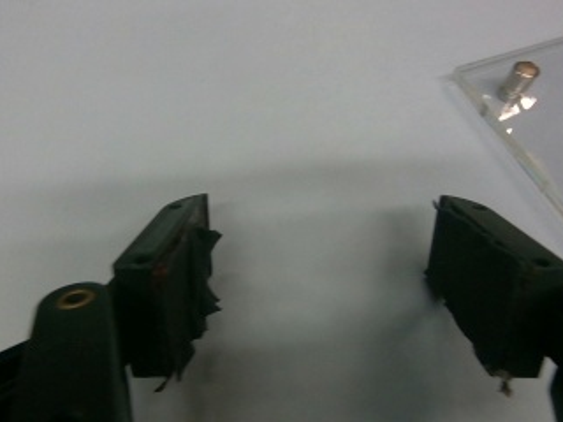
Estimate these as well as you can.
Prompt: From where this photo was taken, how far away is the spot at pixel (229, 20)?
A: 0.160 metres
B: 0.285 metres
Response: A

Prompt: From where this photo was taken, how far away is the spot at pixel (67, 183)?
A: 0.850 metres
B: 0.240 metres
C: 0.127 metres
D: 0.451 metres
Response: C

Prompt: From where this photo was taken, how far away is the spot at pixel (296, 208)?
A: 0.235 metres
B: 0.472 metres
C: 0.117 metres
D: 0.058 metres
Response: C

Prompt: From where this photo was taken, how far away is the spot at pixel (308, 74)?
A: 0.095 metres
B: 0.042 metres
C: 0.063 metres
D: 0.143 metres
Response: D

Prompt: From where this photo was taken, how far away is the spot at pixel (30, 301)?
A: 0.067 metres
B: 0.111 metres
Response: B

